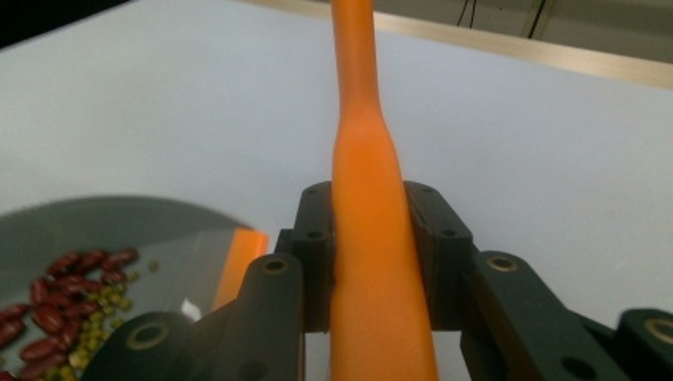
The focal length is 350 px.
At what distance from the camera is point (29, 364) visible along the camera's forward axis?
0.465 ft

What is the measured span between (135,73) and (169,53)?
44 mm

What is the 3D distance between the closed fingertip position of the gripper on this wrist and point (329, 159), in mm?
117

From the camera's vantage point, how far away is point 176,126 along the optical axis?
0.843ft

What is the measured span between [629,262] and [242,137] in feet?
0.78

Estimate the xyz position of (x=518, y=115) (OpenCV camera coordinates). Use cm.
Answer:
(13.6, -5.6, 25.6)

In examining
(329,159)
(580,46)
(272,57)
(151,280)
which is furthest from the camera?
(580,46)

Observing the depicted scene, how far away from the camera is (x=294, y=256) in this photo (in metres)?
0.07

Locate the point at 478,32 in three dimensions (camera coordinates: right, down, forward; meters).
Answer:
(0.167, -0.184, 0.401)

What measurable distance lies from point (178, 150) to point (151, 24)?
0.25 m

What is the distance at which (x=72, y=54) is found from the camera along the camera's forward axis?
0.35 meters

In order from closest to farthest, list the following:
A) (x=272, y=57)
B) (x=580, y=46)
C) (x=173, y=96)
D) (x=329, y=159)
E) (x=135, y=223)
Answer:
1. (x=135, y=223)
2. (x=329, y=159)
3. (x=173, y=96)
4. (x=272, y=57)
5. (x=580, y=46)

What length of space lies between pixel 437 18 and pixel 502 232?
53.02 inches

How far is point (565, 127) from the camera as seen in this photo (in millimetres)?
244

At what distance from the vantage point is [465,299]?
0.07 metres

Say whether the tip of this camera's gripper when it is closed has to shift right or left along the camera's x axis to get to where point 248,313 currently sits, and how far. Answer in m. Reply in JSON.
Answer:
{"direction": "left", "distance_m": 0.023}

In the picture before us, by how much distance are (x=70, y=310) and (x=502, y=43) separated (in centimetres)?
43.3

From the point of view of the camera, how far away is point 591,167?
215mm

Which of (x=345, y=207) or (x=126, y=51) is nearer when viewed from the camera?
(x=345, y=207)

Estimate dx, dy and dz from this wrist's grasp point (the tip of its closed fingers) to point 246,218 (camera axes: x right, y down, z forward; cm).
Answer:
(-5.9, 1.0, 8.2)

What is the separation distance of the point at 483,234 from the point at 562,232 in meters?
0.04

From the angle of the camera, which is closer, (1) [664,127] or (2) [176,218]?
(2) [176,218]

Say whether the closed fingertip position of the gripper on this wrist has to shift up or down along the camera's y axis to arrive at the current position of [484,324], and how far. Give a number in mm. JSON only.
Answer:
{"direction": "down", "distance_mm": 18}

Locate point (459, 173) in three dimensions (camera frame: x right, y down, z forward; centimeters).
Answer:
(7.7, -1.0, 21.5)

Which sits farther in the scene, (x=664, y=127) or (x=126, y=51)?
(x=126, y=51)

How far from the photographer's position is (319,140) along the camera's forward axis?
0.24m

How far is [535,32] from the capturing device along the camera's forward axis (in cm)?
123.4
